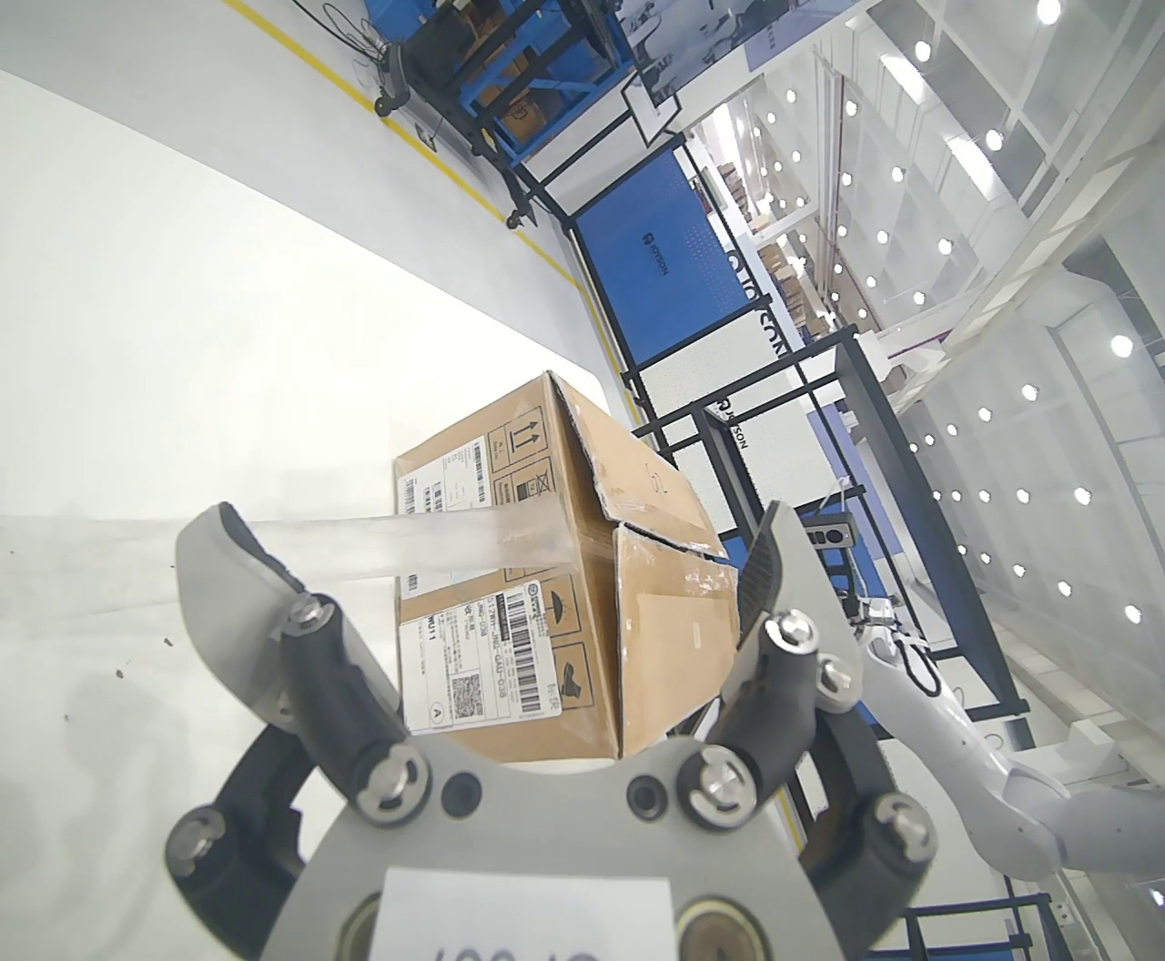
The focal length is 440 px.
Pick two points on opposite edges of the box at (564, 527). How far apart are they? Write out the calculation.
Real size ≈ 21.7 cm
Endpoints: (559, 377), (572, 757)
Size in the image = √((572 - 559)² + (757 - 377)²) = 380 px
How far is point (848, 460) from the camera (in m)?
2.730
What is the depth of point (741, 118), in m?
3.877
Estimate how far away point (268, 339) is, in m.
0.309
